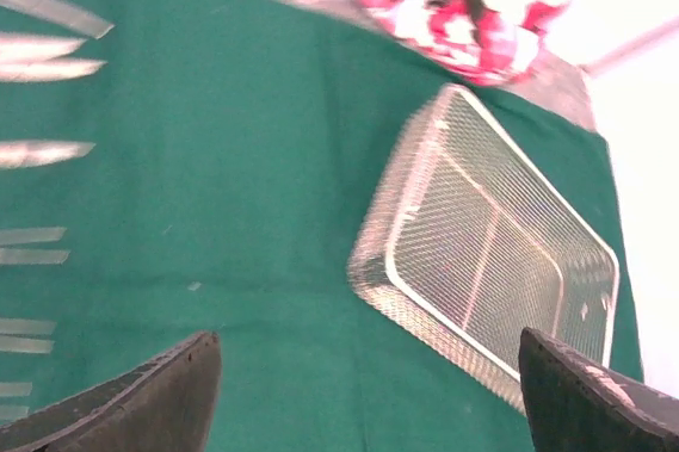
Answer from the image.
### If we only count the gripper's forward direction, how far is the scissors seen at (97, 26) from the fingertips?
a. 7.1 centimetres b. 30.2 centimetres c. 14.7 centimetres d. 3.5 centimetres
b.

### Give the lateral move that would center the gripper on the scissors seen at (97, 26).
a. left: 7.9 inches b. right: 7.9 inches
a.

